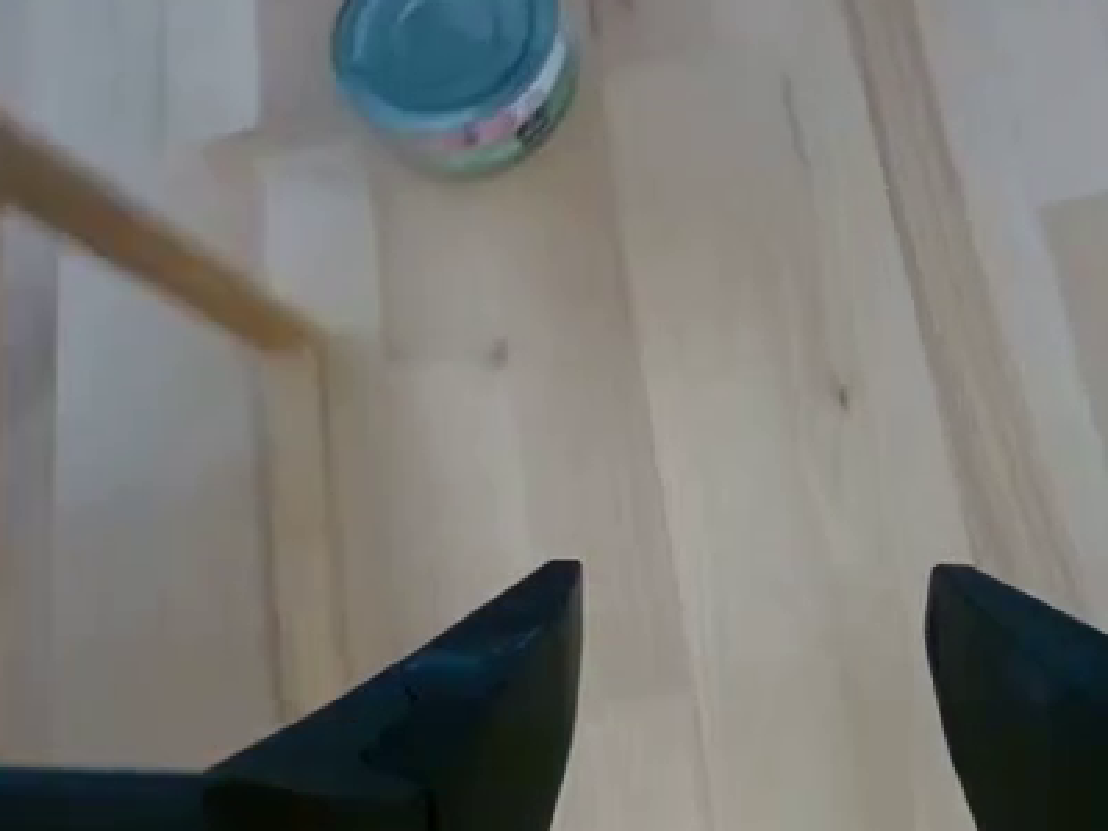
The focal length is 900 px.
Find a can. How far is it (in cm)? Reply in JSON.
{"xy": [454, 51], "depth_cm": 31.4}
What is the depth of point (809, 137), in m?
0.321
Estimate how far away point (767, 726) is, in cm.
27.8
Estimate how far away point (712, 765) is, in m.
0.277
